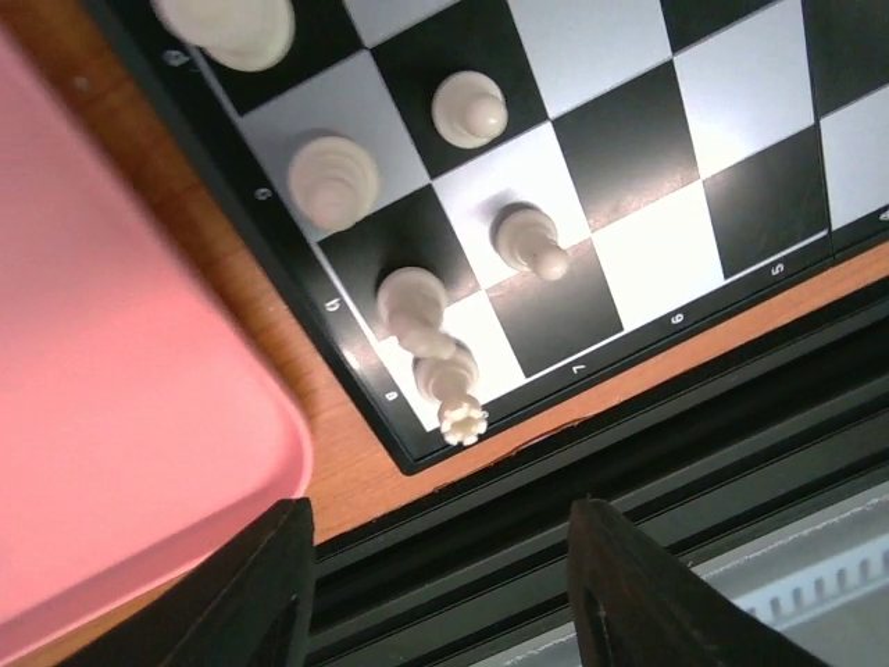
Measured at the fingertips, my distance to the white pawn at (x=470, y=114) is 78 mm.
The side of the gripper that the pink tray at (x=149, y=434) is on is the left.
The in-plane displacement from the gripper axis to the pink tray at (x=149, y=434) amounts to 88 mm to the left and 23 mm down.
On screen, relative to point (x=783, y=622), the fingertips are higher.
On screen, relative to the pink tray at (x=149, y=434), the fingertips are lower.
